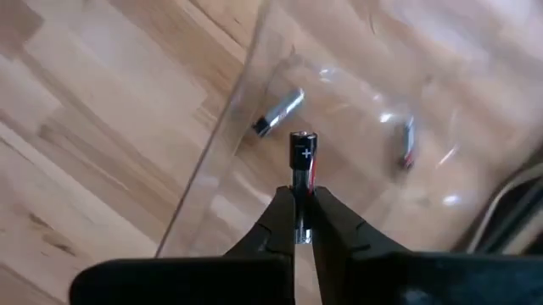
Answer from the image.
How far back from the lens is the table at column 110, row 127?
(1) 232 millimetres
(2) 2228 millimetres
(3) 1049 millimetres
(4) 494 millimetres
(1)

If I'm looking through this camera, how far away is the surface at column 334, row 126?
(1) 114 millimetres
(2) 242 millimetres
(2)

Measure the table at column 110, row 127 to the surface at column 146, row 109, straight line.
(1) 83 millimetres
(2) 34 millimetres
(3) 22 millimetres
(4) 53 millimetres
(2)

